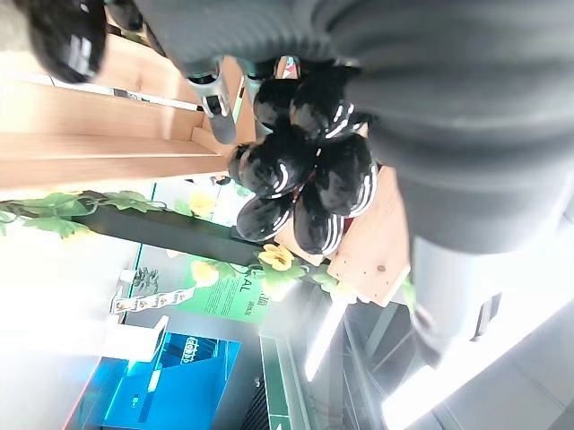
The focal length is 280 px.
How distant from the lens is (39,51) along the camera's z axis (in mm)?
78

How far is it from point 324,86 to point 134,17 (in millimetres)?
97

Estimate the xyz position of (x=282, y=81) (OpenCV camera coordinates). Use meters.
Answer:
(-0.003, -0.046, 0.087)

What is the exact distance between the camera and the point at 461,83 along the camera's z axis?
0.043 m

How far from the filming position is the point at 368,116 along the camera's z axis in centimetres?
6.3

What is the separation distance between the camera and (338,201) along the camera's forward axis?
0.079 m

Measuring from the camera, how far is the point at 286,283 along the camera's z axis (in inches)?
12.89

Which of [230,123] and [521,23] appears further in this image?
[230,123]

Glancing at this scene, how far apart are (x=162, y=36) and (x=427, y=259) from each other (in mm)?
82

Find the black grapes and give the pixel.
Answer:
(300, 175)

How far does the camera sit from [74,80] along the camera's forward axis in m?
0.083

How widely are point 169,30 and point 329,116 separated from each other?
0.132 feet

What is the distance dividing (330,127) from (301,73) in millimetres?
17

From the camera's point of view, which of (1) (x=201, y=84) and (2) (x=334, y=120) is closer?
(2) (x=334, y=120)

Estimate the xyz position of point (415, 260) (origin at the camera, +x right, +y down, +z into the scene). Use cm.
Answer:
(3.2, 0.8, 7.4)

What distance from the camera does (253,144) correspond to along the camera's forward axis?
8.2cm

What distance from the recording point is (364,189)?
0.076 metres

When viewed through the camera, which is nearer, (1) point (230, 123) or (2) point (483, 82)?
(2) point (483, 82)
